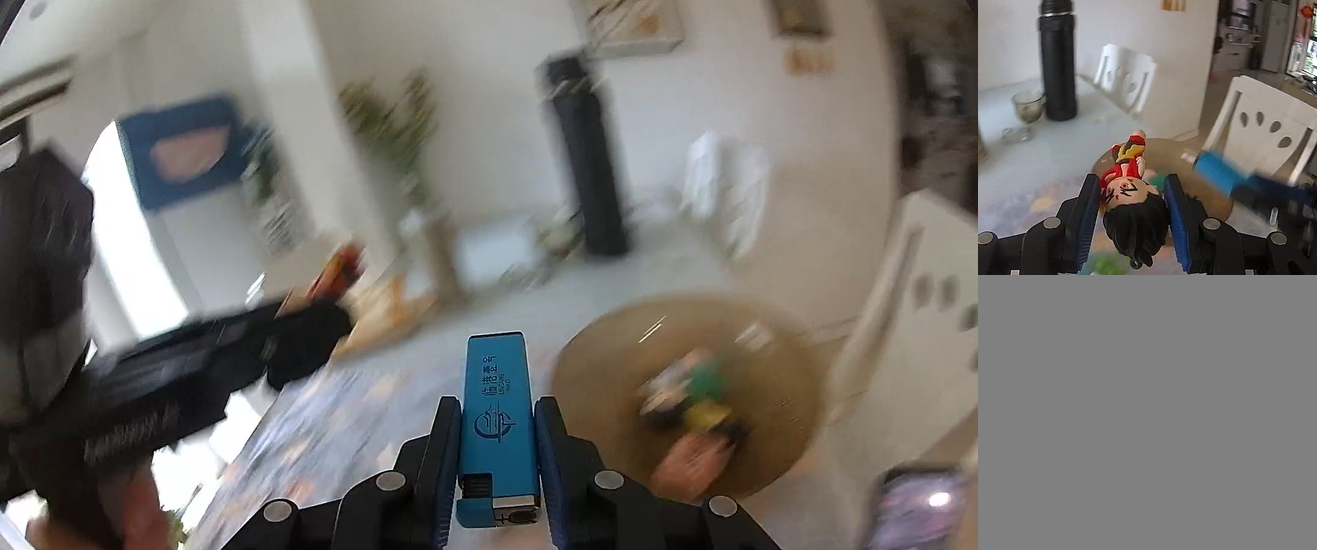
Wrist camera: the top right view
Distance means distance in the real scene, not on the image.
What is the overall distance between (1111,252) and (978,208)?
285 mm

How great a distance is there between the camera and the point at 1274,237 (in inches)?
2.84

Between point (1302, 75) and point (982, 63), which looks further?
point (1302, 75)

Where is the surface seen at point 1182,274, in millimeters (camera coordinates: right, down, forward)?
(59, 222, 319)

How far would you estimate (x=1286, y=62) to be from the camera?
4534 mm

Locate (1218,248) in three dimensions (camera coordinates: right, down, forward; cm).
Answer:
(2.5, 3.8, 6.9)

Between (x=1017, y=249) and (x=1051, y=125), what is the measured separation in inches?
25.23

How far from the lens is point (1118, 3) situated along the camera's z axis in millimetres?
1039

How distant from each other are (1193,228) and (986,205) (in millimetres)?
458

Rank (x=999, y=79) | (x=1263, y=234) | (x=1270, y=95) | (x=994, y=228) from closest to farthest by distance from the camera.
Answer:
(x=994, y=228), (x=1263, y=234), (x=1270, y=95), (x=999, y=79)

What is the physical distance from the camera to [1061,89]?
2.018 ft

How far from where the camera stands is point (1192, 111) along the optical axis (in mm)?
1911

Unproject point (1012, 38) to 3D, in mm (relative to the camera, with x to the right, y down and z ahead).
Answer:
(-592, -433, 807)

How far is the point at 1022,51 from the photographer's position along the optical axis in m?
0.873

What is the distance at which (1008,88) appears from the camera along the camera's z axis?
865mm

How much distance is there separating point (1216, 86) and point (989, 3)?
3.466m

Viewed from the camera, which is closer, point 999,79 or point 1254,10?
point 999,79

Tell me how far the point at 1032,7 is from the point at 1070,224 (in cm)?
104.2

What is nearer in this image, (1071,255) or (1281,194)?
(1071,255)

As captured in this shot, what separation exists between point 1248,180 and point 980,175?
54.5cm

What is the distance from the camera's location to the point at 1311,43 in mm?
4025

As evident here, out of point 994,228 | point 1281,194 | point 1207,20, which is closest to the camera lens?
point 1281,194

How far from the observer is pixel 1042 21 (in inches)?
20.13
